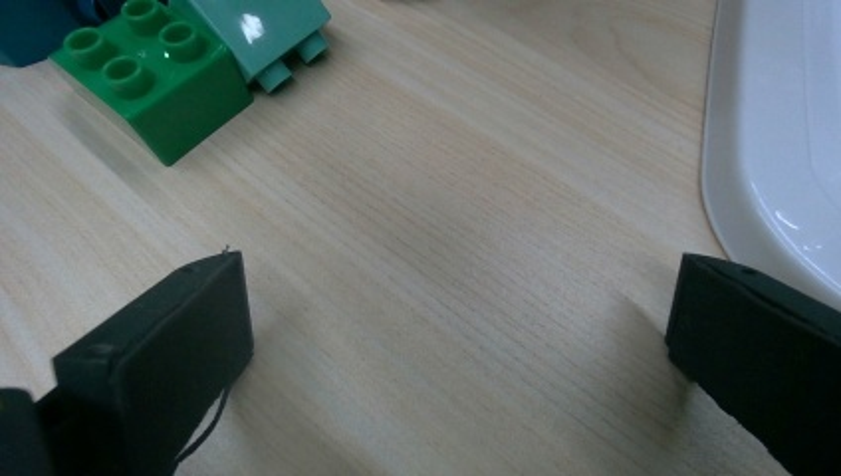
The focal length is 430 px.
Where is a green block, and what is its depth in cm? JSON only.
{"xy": [149, 64], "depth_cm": 10.9}
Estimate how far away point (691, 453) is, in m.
0.087
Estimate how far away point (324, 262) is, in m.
0.106
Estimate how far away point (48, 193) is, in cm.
11.5
